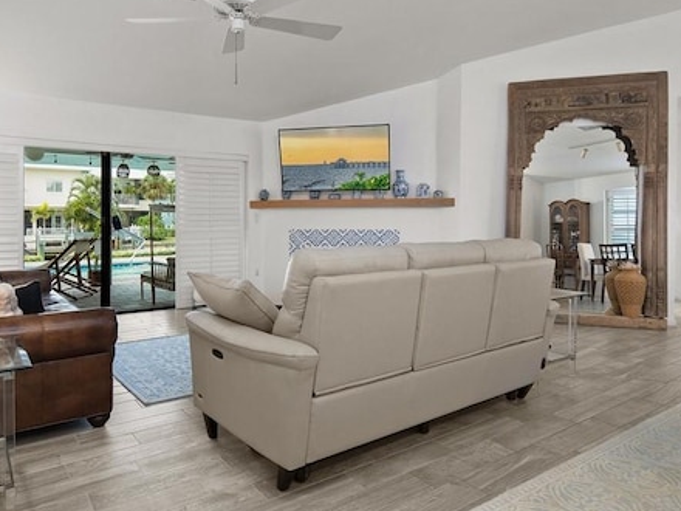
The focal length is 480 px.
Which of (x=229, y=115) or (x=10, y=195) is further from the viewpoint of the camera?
(x=229, y=115)

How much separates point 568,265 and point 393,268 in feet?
14.7

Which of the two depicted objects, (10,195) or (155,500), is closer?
(155,500)

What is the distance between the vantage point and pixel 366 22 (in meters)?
4.35

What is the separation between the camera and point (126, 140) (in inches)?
217

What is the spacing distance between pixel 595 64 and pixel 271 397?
5437 millimetres

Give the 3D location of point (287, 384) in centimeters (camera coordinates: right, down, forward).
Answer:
(-22, 52, 190)

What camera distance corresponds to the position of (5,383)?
1874mm

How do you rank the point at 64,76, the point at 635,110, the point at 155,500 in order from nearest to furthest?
the point at 155,500
the point at 64,76
the point at 635,110

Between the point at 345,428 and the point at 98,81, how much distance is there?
444 centimetres

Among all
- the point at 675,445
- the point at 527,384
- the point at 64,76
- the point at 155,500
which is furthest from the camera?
the point at 64,76

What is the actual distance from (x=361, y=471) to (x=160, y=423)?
1.19 m

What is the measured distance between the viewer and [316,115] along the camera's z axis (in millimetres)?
6531

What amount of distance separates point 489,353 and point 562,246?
380cm

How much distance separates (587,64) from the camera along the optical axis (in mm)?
5604

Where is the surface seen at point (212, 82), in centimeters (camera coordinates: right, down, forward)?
(-141, -189, 510)

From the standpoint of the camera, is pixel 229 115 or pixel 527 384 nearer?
pixel 527 384

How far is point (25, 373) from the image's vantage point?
7.26ft

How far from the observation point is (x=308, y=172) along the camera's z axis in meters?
6.39

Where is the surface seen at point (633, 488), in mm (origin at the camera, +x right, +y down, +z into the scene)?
(1218, 982, 2170)

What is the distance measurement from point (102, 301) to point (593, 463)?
5316mm

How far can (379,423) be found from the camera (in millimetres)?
2228

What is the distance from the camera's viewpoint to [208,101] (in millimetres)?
5645
